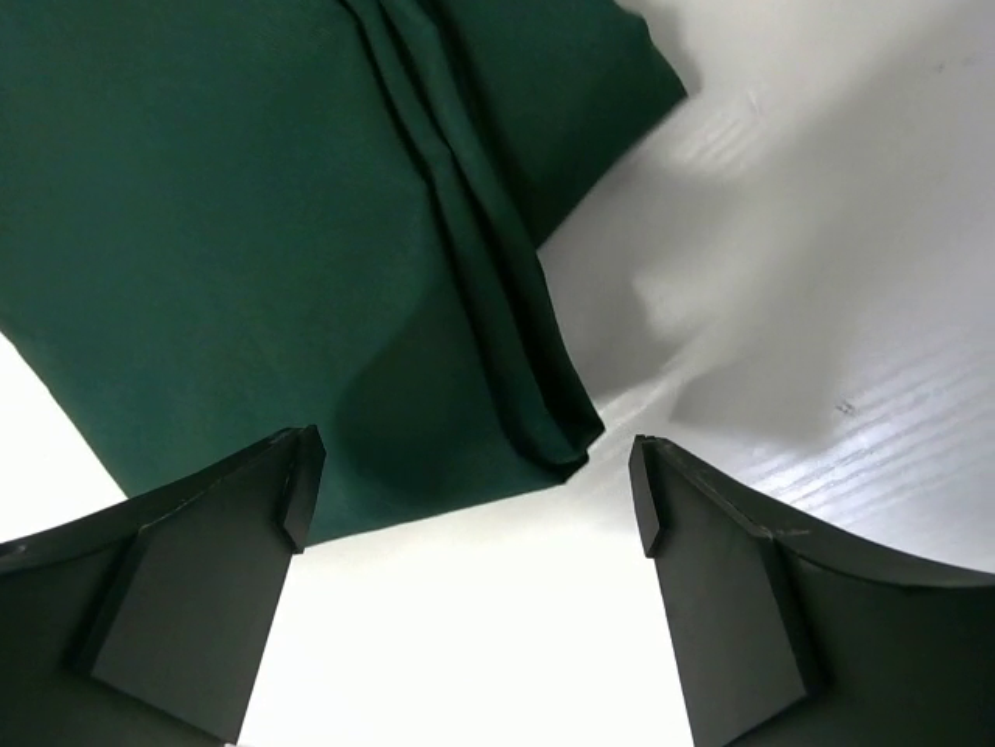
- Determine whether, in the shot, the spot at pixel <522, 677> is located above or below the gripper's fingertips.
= Below.
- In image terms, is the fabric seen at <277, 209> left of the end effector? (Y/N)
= Y.
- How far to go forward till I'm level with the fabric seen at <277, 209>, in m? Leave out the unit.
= 0.061
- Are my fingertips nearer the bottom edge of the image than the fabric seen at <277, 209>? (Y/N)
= Y.
